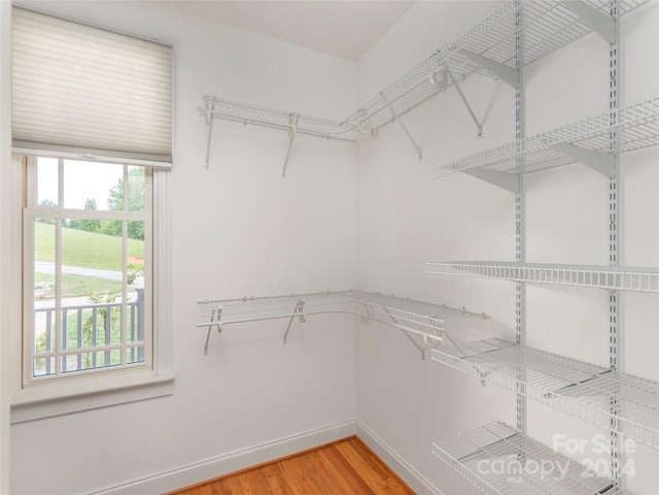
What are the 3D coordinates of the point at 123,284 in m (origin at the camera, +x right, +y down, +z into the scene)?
(-1.19, 0.21, 1.88)

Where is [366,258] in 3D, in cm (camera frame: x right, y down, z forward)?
(26, 8, 230)

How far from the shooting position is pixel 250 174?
6.80ft

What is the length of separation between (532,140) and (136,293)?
2.05 metres

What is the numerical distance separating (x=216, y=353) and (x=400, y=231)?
1.33 metres

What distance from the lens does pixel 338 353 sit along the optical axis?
7.70 feet

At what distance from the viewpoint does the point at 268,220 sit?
212cm

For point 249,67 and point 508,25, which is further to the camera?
point 249,67

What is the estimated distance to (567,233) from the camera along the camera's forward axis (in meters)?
1.14

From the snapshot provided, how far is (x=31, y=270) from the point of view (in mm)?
1651

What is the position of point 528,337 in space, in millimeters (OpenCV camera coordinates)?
(775, 350, 1266)

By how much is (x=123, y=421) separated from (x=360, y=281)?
163 cm

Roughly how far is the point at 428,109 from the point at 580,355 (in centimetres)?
131

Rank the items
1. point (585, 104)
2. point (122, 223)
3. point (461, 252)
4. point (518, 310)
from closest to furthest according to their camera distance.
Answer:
point (585, 104), point (518, 310), point (461, 252), point (122, 223)

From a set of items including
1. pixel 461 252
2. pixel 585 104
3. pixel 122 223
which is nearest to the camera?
pixel 585 104

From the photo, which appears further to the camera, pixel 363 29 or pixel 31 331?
pixel 363 29

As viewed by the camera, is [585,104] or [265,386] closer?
[585,104]

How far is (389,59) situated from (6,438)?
241 centimetres

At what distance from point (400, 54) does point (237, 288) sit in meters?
1.72

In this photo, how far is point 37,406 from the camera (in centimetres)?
159

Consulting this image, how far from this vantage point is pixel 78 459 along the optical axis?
1682mm

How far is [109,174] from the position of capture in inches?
72.8

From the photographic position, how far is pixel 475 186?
1486 mm
